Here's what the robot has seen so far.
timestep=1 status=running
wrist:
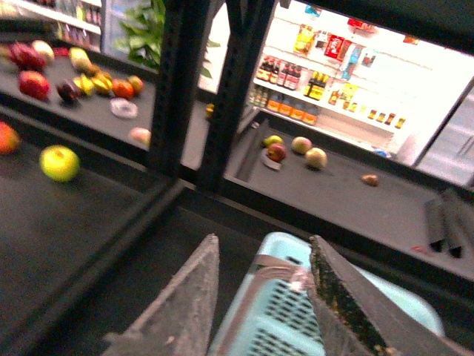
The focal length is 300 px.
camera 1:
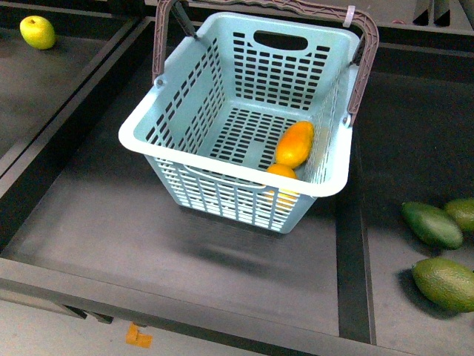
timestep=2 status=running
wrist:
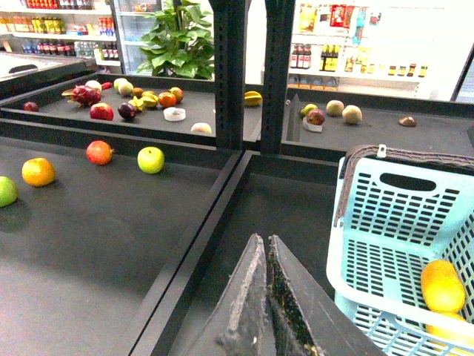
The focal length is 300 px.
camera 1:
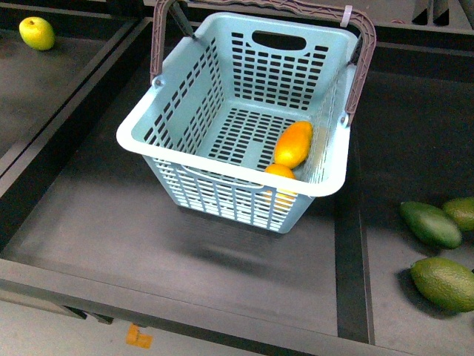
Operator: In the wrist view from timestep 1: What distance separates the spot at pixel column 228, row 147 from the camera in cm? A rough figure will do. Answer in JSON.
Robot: {"estimate_cm": 76}
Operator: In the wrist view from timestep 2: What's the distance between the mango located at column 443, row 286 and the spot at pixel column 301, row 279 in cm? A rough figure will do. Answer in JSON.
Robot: {"estimate_cm": 58}
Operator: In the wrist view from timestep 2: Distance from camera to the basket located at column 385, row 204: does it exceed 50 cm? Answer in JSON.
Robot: {"estimate": true}
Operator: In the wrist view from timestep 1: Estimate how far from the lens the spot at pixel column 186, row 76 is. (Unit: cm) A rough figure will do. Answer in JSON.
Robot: {"estimate_cm": 69}
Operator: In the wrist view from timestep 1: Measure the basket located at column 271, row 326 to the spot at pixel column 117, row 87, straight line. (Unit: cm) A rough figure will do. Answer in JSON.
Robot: {"estimate_cm": 118}
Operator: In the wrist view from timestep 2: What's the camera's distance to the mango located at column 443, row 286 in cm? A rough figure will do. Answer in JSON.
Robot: {"estimate_cm": 52}
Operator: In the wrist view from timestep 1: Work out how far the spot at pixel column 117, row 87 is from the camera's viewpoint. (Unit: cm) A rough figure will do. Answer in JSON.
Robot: {"estimate_cm": 131}
